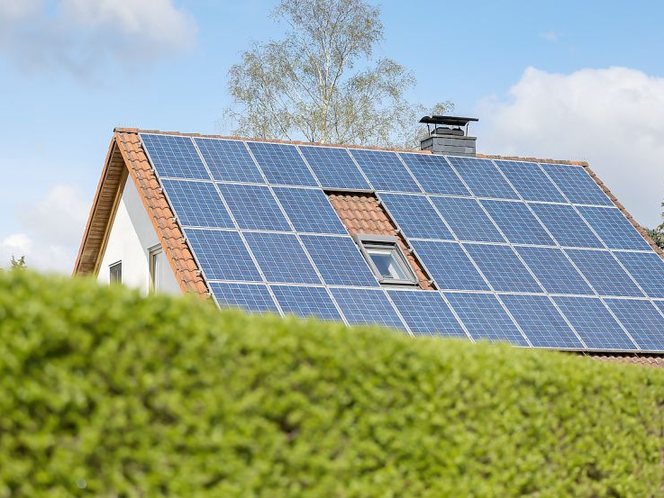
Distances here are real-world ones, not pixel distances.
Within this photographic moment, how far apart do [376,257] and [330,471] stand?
1162 centimetres

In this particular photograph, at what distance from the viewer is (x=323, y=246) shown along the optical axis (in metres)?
17.6

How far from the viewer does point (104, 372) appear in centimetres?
574

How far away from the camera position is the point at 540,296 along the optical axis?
1824 centimetres

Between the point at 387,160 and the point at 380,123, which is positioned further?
the point at 380,123

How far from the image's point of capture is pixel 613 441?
9.38 meters

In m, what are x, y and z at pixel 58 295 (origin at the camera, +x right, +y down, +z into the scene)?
(-1.53, 0.26, 5.62)

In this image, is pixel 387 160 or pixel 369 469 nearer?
pixel 369 469

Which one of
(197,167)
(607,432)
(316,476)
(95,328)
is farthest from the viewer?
(197,167)

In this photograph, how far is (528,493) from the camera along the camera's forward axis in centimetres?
862

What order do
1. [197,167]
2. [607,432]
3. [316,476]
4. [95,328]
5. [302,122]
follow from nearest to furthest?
[95,328] < [316,476] < [607,432] < [197,167] < [302,122]

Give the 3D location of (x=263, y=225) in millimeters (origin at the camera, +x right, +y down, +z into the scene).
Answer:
(-1199, -411, 17690)

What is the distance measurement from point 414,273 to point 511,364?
9445 millimetres

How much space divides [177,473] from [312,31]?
32619 mm

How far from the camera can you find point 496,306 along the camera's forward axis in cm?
1749

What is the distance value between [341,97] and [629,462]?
93.8 ft

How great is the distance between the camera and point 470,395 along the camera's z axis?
26.3 feet

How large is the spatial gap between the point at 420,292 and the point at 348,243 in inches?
63.1

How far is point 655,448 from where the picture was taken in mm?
9939

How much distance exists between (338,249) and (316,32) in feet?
69.6

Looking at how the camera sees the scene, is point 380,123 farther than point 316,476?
Yes

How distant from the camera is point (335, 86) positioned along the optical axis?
37.1 m

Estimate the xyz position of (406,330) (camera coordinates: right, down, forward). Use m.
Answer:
(1.19, 1.30, 16.08)
